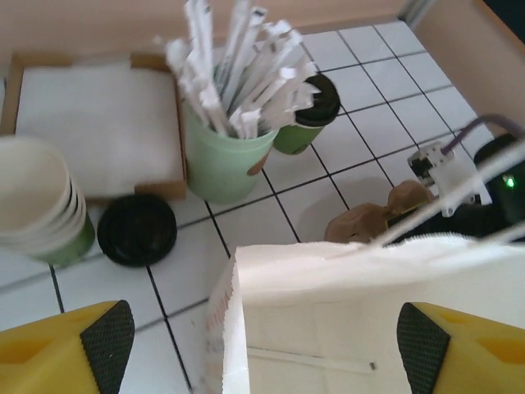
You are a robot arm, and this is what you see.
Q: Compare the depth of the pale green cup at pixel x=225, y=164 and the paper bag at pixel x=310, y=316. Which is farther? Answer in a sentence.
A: Of the pale green cup at pixel x=225, y=164 and the paper bag at pixel x=310, y=316, the one sitting further away is the paper bag.
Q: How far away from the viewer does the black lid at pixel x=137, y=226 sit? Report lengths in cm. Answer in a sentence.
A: From the lens, the black lid at pixel x=137, y=226 is about 39.7 cm away.
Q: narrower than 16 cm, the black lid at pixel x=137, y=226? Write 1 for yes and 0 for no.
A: 1
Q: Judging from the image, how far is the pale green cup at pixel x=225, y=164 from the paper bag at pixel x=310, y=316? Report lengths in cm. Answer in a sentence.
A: The estimated distance from the paper bag at pixel x=310, y=316 to the pale green cup at pixel x=225, y=164 is 22.4 cm.
